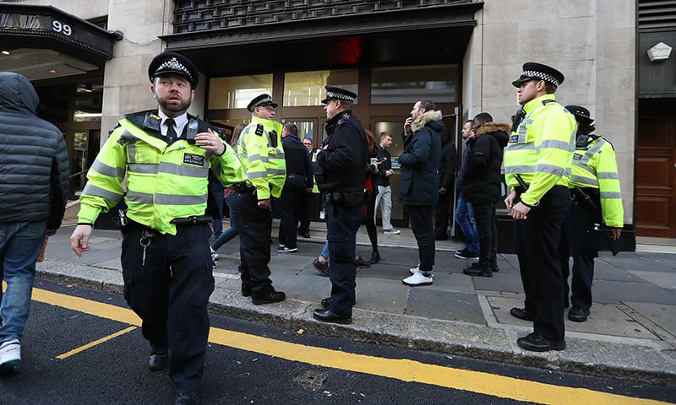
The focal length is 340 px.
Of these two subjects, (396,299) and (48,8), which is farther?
(48,8)

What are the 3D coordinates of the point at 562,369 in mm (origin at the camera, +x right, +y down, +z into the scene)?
(1532, 1145, 2326)

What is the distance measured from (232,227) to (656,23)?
827 cm

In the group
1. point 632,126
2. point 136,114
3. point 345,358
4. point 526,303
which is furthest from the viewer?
point 632,126

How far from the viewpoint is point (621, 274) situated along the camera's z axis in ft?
14.8

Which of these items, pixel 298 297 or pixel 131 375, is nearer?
pixel 131 375

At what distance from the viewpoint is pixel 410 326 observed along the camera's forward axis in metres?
2.78

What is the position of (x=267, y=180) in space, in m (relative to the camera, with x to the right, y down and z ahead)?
(-0.68, -0.21, 3.29)

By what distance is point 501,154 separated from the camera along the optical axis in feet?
14.9

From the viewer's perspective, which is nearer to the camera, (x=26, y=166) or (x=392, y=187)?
(x=26, y=166)

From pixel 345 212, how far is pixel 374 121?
535 cm

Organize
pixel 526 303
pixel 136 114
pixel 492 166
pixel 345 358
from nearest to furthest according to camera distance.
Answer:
pixel 136 114
pixel 345 358
pixel 526 303
pixel 492 166

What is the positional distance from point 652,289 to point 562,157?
9.39ft

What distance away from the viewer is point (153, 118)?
1985 millimetres

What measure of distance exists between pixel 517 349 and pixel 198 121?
2.67 meters

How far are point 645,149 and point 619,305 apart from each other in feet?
17.3

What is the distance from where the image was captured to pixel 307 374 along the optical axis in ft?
7.38

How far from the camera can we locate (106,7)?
29.0ft

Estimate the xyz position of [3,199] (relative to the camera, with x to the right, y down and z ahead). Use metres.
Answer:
(-2.20, -0.02, 2.24)

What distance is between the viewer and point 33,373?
2197 millimetres

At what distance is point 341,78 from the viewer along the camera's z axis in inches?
321

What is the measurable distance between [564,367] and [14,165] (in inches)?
155

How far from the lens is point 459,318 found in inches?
117
